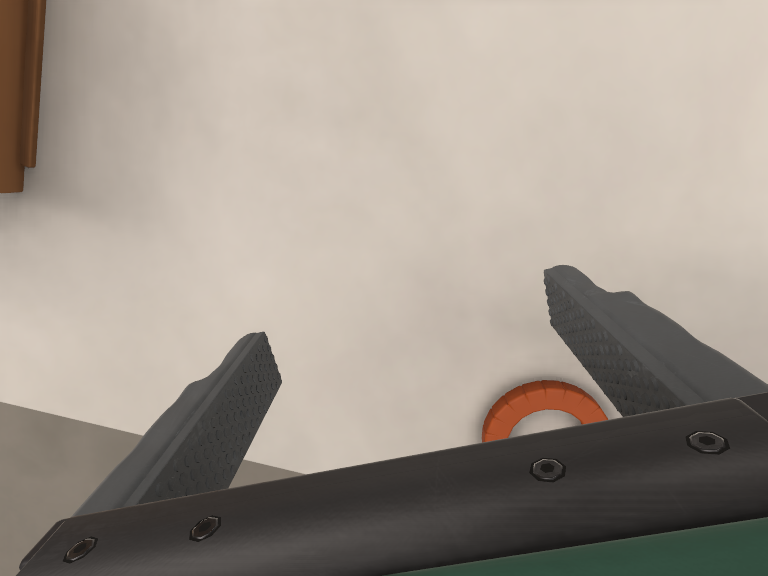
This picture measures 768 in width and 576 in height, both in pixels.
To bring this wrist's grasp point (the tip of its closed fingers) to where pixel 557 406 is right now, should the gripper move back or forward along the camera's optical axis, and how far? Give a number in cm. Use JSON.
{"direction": "forward", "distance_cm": 13.9}

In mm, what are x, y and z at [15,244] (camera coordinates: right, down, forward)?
(-254, -30, 321)

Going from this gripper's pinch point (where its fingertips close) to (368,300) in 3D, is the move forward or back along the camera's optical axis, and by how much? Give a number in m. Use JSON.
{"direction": "forward", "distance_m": 0.137}

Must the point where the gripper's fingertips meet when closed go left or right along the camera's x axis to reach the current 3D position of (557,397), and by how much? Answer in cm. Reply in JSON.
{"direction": "right", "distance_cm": 11.1}

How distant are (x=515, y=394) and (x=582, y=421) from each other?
1.98 inches

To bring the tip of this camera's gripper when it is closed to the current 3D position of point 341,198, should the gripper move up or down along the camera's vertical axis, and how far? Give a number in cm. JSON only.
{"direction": "up", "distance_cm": 7.4}

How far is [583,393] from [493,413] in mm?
64

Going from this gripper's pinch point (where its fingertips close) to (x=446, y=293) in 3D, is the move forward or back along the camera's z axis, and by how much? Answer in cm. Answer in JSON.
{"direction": "forward", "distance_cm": 13.2}

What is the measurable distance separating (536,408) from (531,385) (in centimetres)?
1.6

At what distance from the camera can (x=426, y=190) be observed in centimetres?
29.7

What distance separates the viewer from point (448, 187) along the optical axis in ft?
0.97

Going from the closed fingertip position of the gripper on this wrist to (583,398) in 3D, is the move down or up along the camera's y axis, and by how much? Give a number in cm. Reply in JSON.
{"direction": "down", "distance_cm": 6.0}

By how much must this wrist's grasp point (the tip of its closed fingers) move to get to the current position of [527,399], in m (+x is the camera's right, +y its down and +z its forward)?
(0.091, 0.061, 0.139)

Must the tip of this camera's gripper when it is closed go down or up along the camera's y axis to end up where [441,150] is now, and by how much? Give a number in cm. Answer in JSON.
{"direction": "up", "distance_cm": 10.1}

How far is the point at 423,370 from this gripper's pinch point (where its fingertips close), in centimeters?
15.8

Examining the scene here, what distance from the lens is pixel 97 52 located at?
281mm

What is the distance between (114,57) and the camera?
282mm

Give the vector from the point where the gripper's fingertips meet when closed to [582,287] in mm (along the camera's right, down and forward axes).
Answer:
(54, -16, -37)

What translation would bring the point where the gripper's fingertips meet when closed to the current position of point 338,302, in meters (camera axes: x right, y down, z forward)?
(-0.040, -0.006, 0.138)

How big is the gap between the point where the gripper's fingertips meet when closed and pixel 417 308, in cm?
13.7
